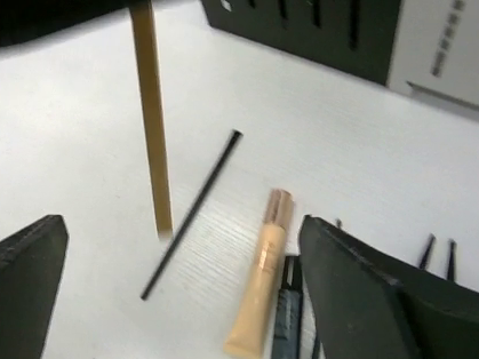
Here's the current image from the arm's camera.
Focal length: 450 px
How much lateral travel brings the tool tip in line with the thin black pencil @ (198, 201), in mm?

right 14 millimetres

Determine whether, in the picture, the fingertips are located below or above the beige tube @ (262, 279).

above

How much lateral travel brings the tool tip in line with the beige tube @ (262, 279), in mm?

right 58 millimetres

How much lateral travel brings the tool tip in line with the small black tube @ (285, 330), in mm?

right 70 millimetres

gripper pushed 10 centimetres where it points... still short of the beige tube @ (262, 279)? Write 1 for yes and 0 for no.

0

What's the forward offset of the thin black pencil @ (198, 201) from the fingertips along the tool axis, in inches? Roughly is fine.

6 inches

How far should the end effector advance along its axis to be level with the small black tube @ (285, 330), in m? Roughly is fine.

0.03 metres

